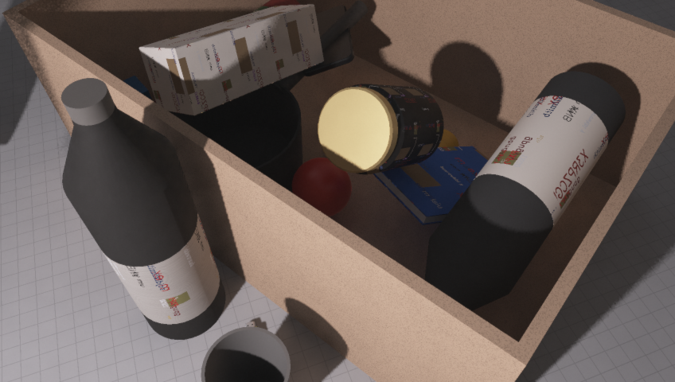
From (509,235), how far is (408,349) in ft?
0.44

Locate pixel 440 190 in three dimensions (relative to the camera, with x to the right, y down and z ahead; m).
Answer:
(0.110, 0.000, 0.602)

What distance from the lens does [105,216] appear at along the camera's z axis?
415 millimetres

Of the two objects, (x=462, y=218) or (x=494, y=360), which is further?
(x=462, y=218)

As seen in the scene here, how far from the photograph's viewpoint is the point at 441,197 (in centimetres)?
58.9

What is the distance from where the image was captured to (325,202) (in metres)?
0.64

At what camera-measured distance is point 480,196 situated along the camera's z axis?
519 millimetres

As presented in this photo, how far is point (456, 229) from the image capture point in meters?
0.50

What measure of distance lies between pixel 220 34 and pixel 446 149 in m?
0.30

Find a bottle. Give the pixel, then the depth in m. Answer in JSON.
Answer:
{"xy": [140, 212], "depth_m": 0.422}

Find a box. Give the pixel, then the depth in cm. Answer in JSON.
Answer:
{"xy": [232, 57], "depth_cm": 60.1}

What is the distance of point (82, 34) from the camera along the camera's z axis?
66.0 cm

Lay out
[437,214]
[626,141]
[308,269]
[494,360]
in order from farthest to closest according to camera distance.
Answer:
[626,141]
[437,214]
[308,269]
[494,360]

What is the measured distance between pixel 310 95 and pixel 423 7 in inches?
7.97

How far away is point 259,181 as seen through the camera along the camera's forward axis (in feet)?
1.47

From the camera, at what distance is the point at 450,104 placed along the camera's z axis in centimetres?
80.8

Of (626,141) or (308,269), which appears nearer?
(308,269)

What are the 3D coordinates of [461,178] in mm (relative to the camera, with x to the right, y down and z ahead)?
(141, -14, 640)

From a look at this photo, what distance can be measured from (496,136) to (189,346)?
0.48 meters
